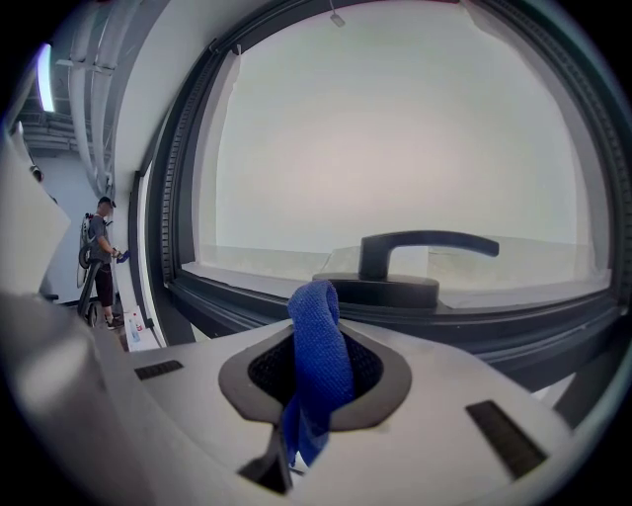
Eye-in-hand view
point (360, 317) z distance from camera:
11 centimetres
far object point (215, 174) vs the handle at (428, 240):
Point (215, 174)
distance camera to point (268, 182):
21 centimetres
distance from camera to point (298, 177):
19 centimetres
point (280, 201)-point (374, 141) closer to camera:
Point (374, 141)
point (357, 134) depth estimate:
15 centimetres
